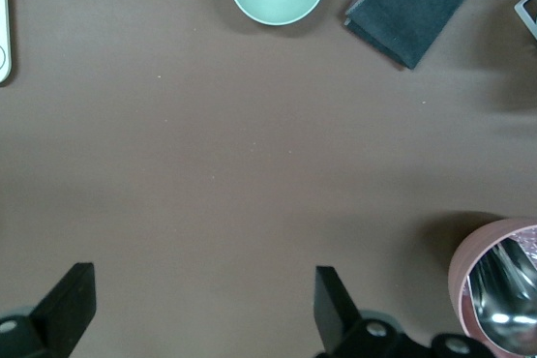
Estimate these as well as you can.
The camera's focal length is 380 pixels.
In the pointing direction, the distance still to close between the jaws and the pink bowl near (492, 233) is 28.5 centimeters.
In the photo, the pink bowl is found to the right of the gripper.
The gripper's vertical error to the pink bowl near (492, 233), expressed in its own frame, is 9.3 centimeters down.
